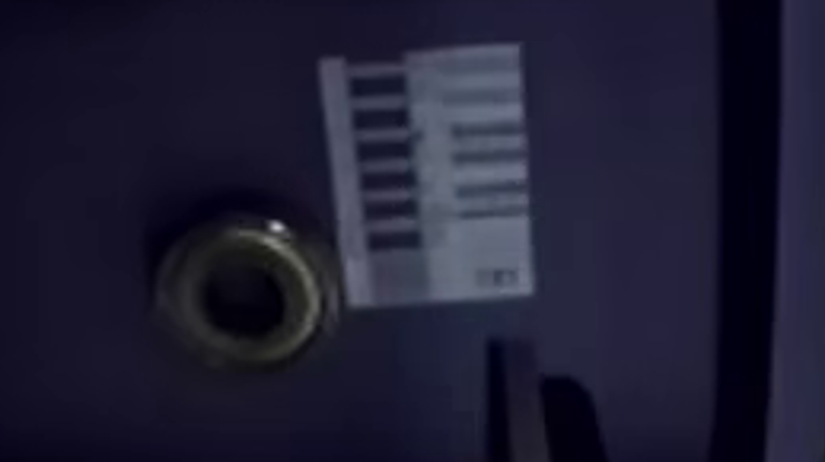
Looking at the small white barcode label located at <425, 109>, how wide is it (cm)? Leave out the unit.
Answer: 3.6
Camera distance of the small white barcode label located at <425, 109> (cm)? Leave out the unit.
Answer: 21.8
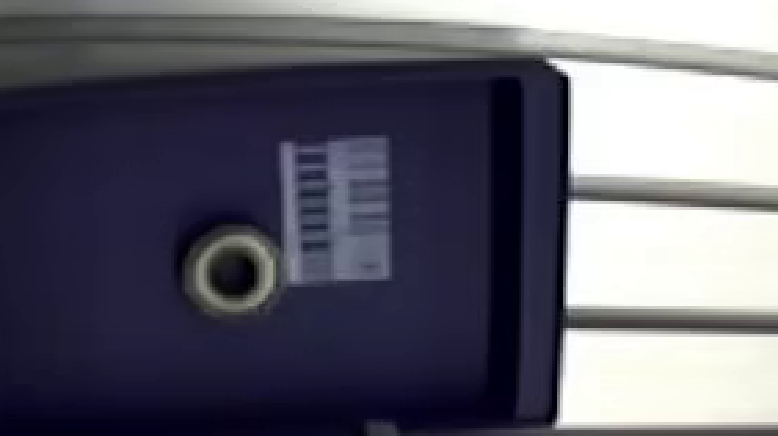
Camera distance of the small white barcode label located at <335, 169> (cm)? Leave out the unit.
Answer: 35.3
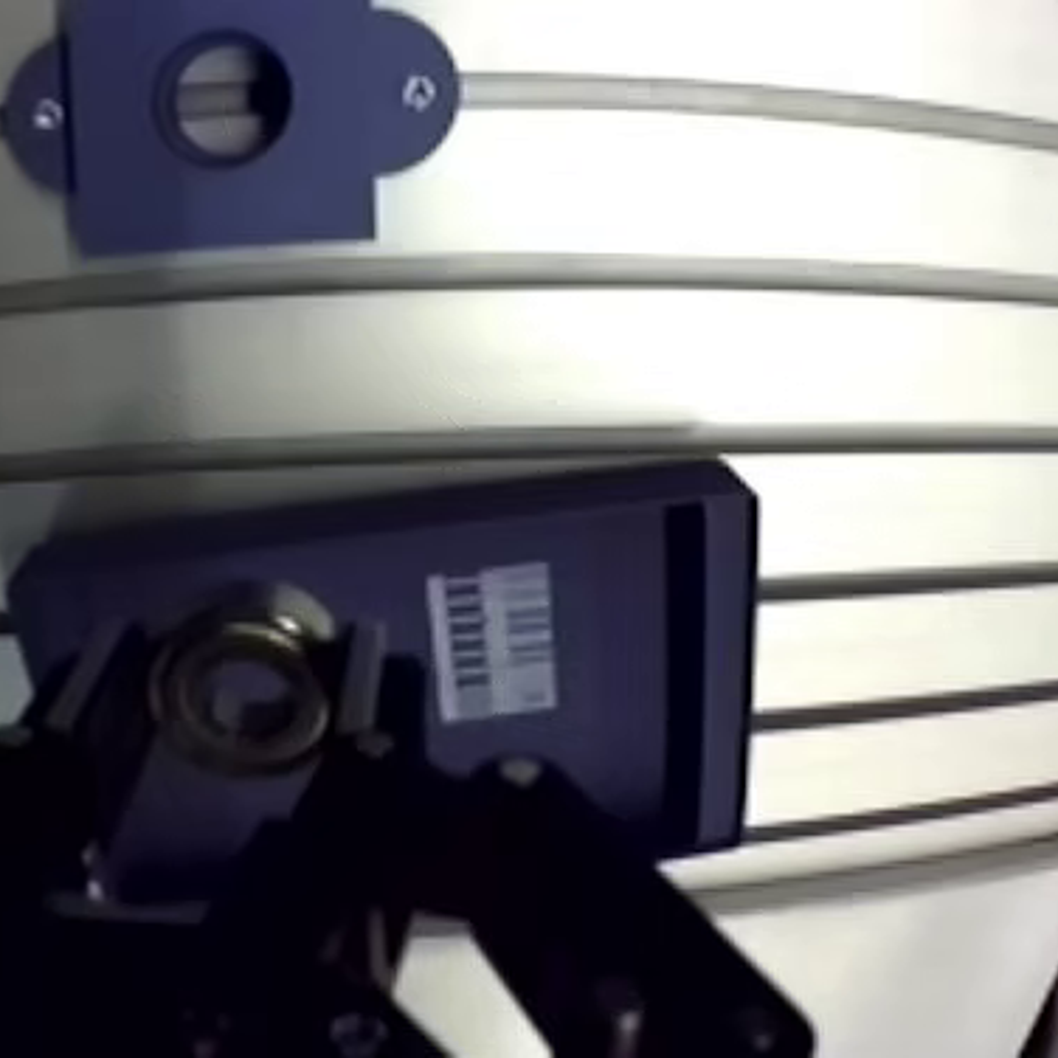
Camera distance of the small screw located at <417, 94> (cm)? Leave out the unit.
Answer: 25.7
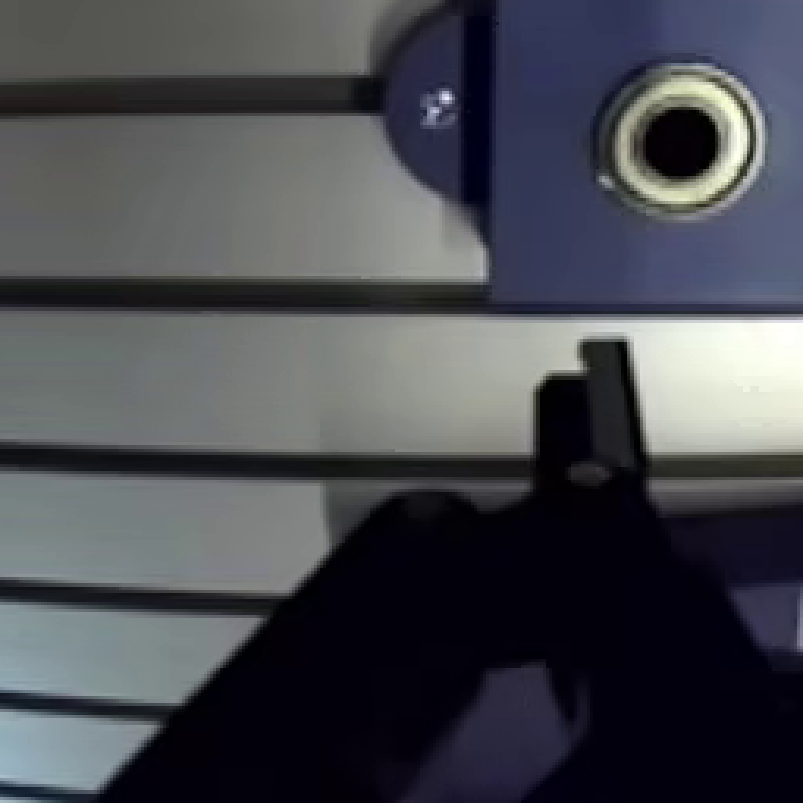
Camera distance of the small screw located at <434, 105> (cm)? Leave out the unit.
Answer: 24.9
